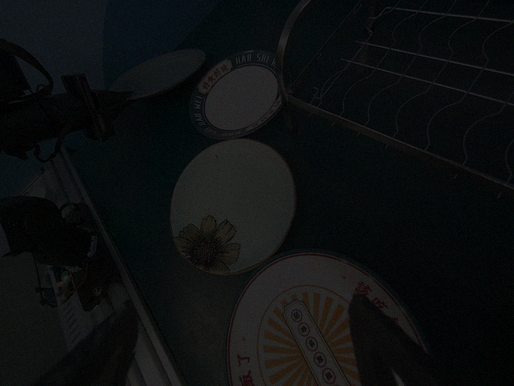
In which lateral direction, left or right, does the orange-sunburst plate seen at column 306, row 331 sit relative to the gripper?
The orange-sunburst plate seen at column 306, row 331 lies to the gripper's right.

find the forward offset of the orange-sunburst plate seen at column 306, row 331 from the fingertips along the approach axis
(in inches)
Only counting the approach direction, the orange-sunburst plate seen at column 306, row 331 is forward of the fingertip plane by 3.7 inches.

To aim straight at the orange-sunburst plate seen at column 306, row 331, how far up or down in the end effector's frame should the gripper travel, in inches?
The end-effector-frame vertical offset from the gripper line to the orange-sunburst plate seen at column 306, row 331 comes out to 6.3 inches down.

